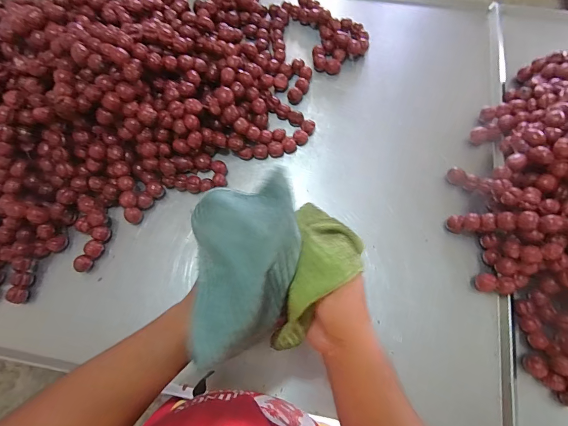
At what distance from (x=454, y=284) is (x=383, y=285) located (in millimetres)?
140

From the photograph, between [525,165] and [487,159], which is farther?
[487,159]

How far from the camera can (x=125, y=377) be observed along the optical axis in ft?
1.191

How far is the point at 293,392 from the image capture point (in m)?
0.618

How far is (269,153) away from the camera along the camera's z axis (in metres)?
0.773

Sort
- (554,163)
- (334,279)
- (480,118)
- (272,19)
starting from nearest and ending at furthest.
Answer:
(334,279) → (554,163) → (480,118) → (272,19)

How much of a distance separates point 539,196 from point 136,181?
2.699 ft

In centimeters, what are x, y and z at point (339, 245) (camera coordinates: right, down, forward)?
(5.8, 3.4, 34.8)

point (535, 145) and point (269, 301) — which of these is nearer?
point (269, 301)

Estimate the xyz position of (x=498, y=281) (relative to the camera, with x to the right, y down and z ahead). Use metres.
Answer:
(0.407, 0.131, 0.633)

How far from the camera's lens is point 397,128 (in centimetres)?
78.4

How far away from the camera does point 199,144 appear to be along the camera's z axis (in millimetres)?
720

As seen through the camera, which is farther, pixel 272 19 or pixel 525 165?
pixel 272 19

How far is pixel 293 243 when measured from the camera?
31.9 centimetres

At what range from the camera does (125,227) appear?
73.2 centimetres

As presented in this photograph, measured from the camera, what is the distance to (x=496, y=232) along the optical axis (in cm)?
66.7

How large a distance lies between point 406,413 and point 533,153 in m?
0.566

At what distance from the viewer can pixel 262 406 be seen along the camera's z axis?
0.409 metres

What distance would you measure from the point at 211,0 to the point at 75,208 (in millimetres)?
602

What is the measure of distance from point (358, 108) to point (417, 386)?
0.615m

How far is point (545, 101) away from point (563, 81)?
0.060m

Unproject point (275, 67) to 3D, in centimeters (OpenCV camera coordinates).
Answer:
(-2.2, -36.0, 82.3)

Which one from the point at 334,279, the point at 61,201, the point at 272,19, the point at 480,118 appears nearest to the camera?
the point at 334,279
